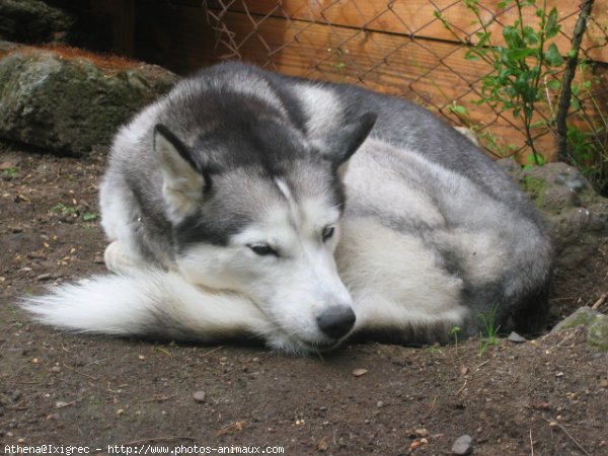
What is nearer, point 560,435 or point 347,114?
point 560,435

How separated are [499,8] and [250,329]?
3041 mm

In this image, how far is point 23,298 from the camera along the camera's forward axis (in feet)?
12.5

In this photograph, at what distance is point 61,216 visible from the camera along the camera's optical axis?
5.05 metres

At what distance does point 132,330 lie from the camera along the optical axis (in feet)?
11.2

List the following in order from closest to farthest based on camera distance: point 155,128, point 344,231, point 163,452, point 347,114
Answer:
point 163,452 → point 155,128 → point 344,231 → point 347,114

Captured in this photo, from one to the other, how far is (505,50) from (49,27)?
3.85 m

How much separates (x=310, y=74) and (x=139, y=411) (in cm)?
426

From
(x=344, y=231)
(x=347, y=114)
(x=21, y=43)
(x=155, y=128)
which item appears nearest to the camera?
(x=155, y=128)

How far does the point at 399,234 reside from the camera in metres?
3.75

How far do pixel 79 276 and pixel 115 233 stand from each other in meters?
0.29

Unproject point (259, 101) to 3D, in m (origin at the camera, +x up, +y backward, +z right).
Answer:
(0.61, -4.01, -0.21)

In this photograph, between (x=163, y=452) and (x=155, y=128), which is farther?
(x=155, y=128)

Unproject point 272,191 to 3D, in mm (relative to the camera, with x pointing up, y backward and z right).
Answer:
(151, -3357, -130)

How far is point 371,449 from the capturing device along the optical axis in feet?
9.06

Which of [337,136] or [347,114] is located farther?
[347,114]

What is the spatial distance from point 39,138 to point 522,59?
3365 millimetres

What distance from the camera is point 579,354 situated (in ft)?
10.6

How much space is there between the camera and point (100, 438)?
278cm

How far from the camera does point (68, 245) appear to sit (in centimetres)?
465

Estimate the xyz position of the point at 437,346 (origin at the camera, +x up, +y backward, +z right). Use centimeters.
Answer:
(-50, -352, 57)

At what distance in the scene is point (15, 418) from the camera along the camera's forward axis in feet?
9.44

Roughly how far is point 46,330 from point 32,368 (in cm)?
32
